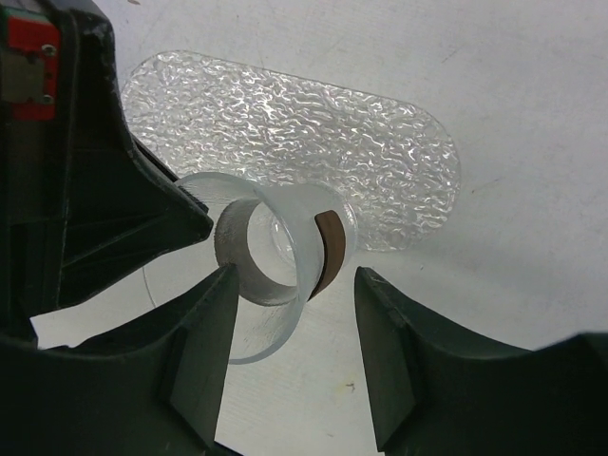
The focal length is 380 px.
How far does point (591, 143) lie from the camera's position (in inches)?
10.18

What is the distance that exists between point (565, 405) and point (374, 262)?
263mm

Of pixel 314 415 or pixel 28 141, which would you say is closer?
pixel 28 141

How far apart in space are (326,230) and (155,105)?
22.1cm

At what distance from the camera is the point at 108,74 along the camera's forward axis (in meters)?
0.09

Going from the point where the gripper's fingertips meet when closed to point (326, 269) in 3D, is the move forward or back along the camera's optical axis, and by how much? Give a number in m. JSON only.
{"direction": "forward", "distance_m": 0.030}

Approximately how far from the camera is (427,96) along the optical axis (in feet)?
0.91

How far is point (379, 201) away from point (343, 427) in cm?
19.2

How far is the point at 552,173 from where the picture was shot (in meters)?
0.27

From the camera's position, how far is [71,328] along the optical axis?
0.36m

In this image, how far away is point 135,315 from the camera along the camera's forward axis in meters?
0.34

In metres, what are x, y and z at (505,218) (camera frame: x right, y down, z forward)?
(0.150, -0.006, 0.274)

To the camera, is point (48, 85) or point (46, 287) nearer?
point (48, 85)

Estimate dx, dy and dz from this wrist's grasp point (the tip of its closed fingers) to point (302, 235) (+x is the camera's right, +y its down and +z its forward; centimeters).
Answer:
(0.3, -1.5, 1.0)

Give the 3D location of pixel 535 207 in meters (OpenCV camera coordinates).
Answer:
(0.170, -0.014, 0.270)

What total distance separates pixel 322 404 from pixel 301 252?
21.7cm

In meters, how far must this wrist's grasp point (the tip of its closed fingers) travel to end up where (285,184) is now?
0.16

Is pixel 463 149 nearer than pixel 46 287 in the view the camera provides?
No

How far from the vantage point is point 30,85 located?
7.2 centimetres

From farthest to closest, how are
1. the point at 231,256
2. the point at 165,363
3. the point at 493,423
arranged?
1. the point at 231,256
2. the point at 165,363
3. the point at 493,423

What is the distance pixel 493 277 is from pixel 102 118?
27.6 cm

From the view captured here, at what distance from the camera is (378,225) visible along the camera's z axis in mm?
293

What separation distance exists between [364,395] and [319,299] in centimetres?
8.8

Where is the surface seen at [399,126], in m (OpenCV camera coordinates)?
(0.074, -0.076, 0.283)

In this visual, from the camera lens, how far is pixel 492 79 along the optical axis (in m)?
0.27

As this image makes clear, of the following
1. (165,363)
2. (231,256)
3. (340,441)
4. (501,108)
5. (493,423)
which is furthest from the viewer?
(340,441)

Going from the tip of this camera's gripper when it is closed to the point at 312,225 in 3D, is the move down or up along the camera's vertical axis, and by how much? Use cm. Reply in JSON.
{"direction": "up", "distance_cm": 1.9}
